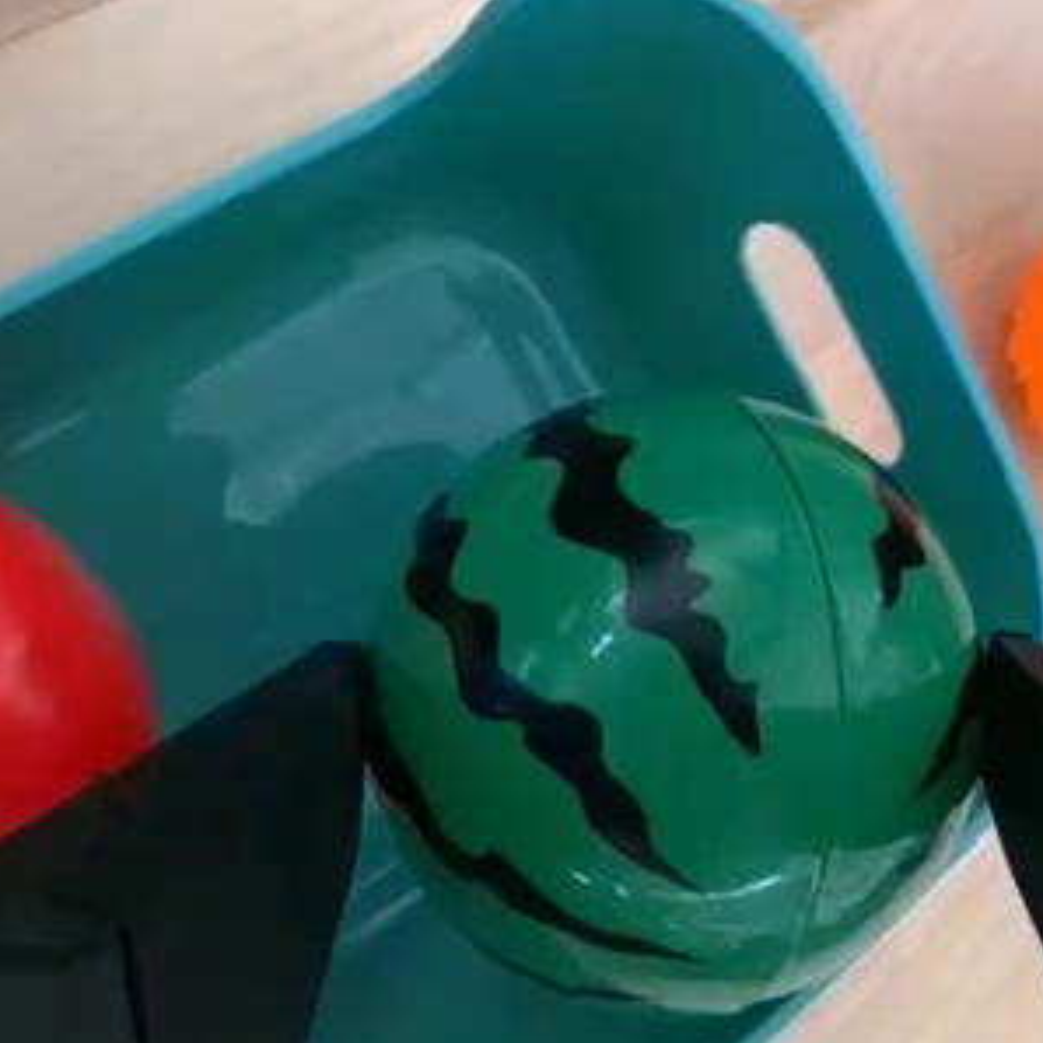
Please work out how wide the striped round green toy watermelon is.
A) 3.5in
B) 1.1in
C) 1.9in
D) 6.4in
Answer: C
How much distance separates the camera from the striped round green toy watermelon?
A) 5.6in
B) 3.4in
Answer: B
